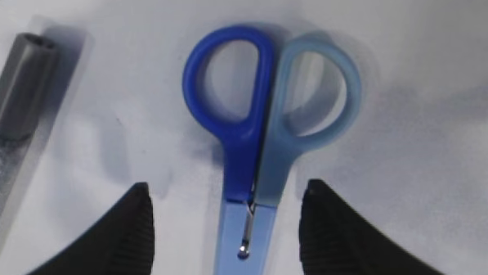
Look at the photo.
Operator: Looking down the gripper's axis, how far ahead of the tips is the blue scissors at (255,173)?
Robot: 0.007 meters
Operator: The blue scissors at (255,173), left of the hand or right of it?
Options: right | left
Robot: right
